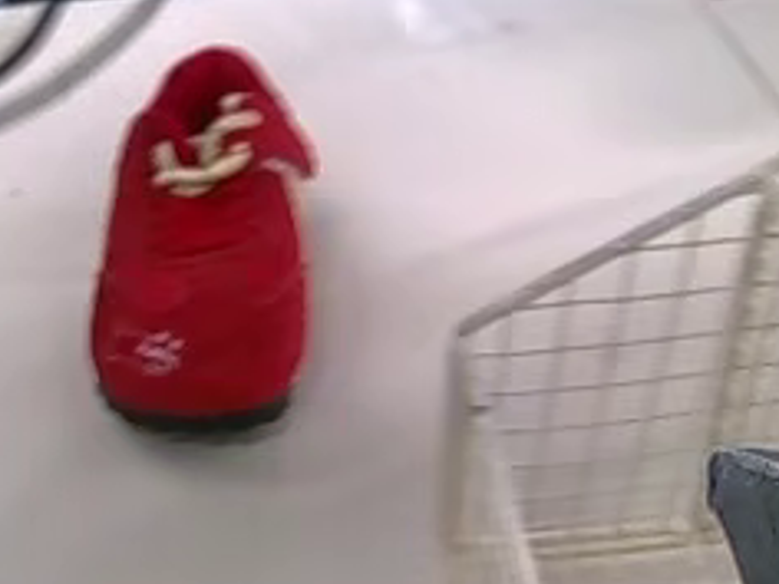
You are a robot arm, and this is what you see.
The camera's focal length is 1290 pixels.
On a centred gripper, which side is a bumper pad against the red shoe near (199, 311) least needed, left or right? -> right
Which of the image's two halves, left or right, should you print if you want the red shoe near (199, 311) in the print? -> left
